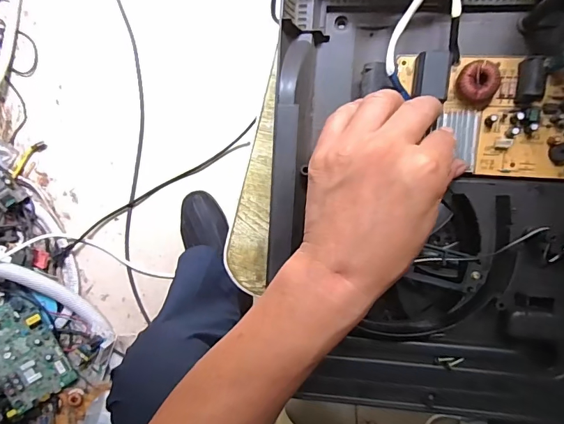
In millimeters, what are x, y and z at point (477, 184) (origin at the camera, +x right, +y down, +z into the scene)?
(155, -20, 340)

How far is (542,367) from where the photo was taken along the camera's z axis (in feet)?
1.113

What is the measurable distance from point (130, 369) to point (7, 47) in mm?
802

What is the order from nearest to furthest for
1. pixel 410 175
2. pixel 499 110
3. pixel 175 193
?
pixel 410 175, pixel 499 110, pixel 175 193

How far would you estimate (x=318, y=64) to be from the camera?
0.359 meters

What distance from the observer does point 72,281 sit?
0.848m

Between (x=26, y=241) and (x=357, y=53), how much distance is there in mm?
798

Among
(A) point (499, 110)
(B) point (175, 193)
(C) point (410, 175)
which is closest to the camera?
(C) point (410, 175)

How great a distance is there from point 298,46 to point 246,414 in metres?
0.278

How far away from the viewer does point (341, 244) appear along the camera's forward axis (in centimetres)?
24.9

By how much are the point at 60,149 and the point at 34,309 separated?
1.116 ft

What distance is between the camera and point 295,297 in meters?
0.256

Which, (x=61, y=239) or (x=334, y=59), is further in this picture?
(x=61, y=239)

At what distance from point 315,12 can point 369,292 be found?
9.06 inches

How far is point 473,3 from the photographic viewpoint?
34.4 centimetres

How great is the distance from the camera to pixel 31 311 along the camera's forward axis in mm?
813

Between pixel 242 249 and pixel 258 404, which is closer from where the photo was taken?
pixel 258 404

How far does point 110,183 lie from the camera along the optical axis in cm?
85.0

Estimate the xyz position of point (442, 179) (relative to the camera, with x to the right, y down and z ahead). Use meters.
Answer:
(0.091, -0.017, 0.241)

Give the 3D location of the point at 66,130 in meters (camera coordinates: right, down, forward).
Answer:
(-0.454, -0.168, 0.852)

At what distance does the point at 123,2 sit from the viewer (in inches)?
32.62

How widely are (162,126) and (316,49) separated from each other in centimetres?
57.6

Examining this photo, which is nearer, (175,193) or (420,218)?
(420,218)
